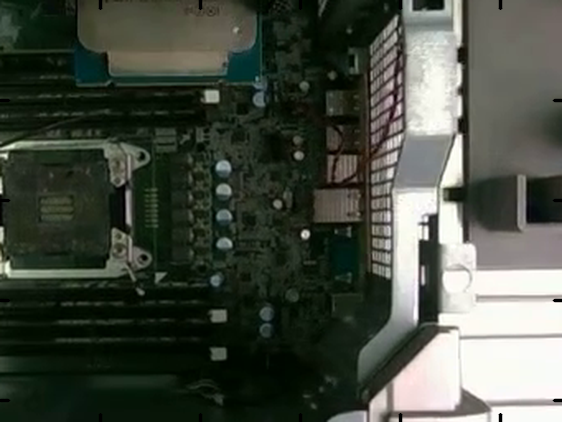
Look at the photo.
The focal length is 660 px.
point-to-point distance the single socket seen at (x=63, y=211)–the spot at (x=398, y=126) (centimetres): 20.1
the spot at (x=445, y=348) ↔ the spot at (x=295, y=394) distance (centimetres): 11.3
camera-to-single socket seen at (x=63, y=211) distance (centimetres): 34.8
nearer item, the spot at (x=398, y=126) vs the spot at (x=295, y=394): spot at (x=398, y=126)
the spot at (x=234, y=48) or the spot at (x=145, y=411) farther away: spot at (x=145, y=411)
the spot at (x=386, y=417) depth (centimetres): 21.4
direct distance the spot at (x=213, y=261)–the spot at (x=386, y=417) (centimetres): 16.4
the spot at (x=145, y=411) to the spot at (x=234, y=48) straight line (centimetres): 18.0
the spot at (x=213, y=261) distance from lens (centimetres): 35.6
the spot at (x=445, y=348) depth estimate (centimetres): 21.7
